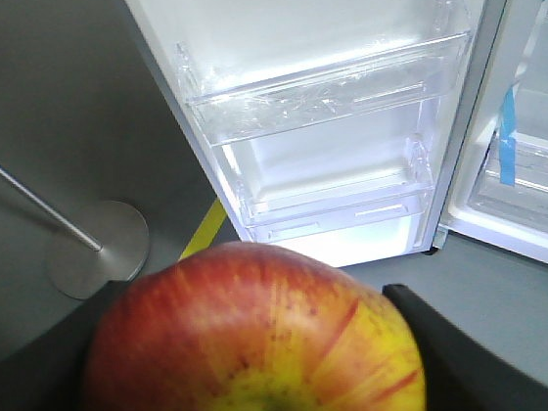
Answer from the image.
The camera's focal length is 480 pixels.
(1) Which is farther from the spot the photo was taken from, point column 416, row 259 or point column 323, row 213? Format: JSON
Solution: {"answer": "point column 416, row 259"}
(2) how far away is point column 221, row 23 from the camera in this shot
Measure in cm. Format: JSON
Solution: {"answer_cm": 46.5}
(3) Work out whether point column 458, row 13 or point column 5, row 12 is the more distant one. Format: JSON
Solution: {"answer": "point column 5, row 12"}
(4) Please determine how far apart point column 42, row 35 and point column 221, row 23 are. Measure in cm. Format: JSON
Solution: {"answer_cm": 163.2}
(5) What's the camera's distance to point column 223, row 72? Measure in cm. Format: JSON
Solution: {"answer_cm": 51.4}
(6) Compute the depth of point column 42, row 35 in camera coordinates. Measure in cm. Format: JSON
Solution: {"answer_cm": 180.3}
